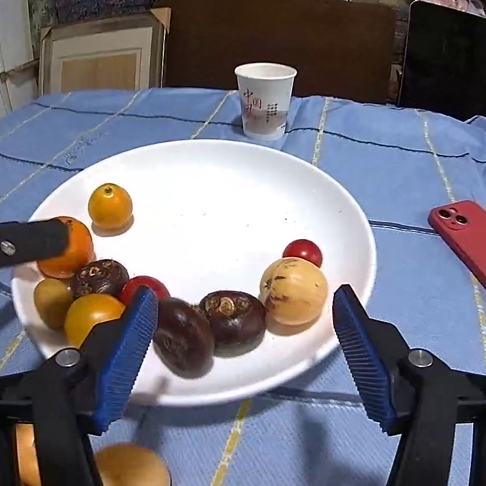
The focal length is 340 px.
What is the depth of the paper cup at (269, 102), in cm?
39.3
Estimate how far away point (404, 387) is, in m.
0.065
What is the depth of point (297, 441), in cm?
14.6
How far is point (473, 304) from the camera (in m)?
0.210
